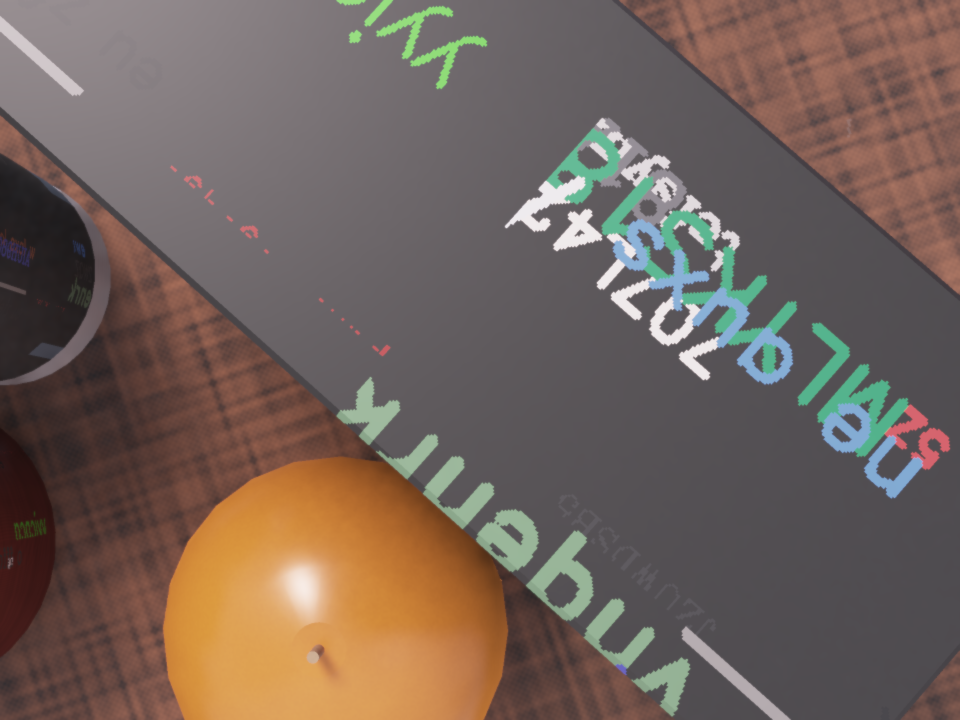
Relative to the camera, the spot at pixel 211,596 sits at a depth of 11.7 inches.
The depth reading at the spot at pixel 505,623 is 12.6 inches.
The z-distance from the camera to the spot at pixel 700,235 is 6.1 inches.
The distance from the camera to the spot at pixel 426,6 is 6.1 inches.
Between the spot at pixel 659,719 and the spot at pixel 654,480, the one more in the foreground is the spot at pixel 654,480.
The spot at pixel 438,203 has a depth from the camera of 6.1 inches.
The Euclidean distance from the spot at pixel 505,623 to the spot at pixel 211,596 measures 2.7 inches.
